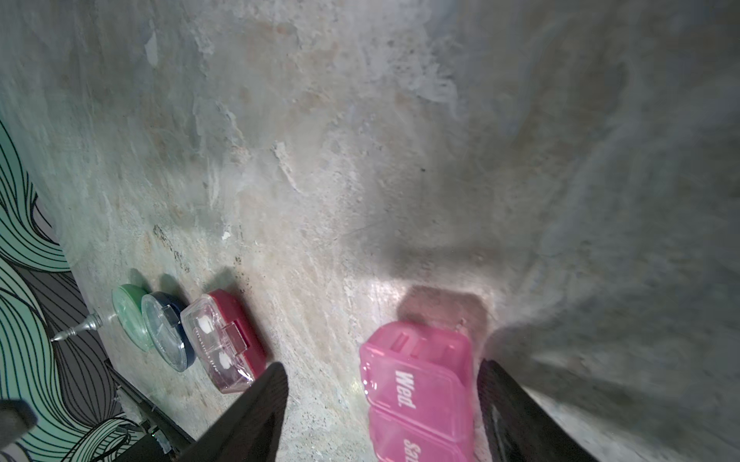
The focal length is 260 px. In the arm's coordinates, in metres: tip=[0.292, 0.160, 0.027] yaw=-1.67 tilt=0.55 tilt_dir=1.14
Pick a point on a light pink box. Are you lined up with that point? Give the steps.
Light pink box: at (416, 383)
Spot straight below the gripper: (380, 370)
Gap right in the image ≈ 0.015 m
Gap up in the image ≈ 0.001 m
Image right, in the arm's axes = (cos(yaw), sin(yaw)) = (cos(-1.67), sin(-1.67)) = (-0.099, -0.995)
Image up, in the arm's axes = (-sin(yaw), cos(yaw)) = (0.995, -0.099)
Move = gap right × image right + gap up × image up = 0.015 × (-0.099, -0.995) + 0.001 × (0.995, -0.099) = (0.000, -0.015) m
Goal = tip + move = (0.292, 0.160) + (0.000, -0.015) = (0.292, 0.145) m
Length of the move = √(0.000² + (-0.015)²) = 0.015 m
Lined up (within 0.02 m)? 0.015 < 0.02, so yes
